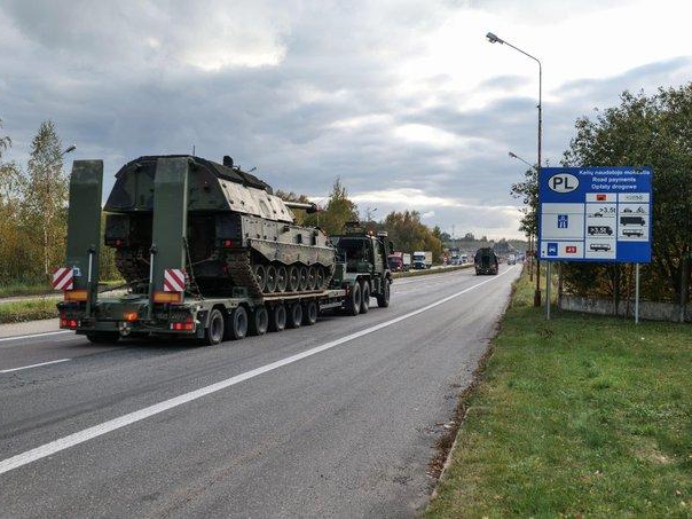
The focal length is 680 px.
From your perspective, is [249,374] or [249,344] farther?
[249,344]

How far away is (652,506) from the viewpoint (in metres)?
4.42

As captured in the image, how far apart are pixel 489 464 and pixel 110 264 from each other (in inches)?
1206

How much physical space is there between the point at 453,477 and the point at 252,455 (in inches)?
70.6

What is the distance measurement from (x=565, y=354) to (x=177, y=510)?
9.02 metres

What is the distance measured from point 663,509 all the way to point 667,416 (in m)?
3.13

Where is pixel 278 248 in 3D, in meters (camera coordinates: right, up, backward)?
(-1.62, 0.28, -16.48)

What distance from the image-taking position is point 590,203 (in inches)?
778

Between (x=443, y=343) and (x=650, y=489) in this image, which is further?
(x=443, y=343)

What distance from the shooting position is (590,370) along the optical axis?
1010cm

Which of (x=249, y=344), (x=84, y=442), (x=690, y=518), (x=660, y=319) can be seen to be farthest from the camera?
(x=660, y=319)

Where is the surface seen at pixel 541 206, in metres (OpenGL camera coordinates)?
(5.74, 1.55, -19.96)

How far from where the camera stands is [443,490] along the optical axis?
16.0 feet

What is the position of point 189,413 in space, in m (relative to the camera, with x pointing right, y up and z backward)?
(-1.71, -1.68, -7.50)

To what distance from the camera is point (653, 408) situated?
755 cm

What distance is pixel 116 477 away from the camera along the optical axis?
207 inches

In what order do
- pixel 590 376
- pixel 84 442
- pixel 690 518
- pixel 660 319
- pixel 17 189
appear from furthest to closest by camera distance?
pixel 17 189 → pixel 660 319 → pixel 590 376 → pixel 84 442 → pixel 690 518

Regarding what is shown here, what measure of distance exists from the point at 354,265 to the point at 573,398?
55.1 feet

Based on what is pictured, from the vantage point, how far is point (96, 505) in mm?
4647

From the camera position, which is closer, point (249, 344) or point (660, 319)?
point (249, 344)

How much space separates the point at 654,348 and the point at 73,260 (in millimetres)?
11656

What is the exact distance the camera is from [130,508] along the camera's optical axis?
461 centimetres

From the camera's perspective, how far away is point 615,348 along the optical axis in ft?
43.1
